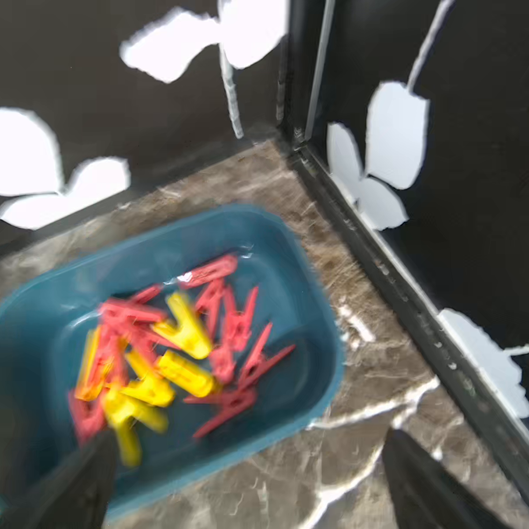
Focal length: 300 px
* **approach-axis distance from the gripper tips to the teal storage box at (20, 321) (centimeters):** 13
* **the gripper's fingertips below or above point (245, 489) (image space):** above
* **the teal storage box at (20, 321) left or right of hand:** left
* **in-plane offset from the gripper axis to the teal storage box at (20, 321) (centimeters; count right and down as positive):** -18, 5
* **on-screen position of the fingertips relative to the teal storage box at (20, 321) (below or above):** below
